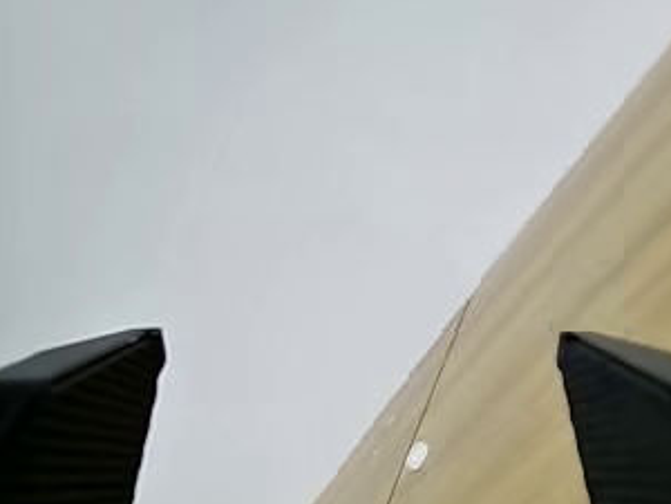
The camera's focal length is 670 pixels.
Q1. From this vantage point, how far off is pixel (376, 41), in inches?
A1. ~25.0 in

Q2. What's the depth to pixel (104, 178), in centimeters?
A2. ~75.2 cm

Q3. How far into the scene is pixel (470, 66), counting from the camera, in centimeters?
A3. ~62.7 cm

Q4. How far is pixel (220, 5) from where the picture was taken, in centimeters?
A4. ~65.7 cm

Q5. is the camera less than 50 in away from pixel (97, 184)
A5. Yes

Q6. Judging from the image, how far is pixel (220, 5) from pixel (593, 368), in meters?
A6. ~0.640 m

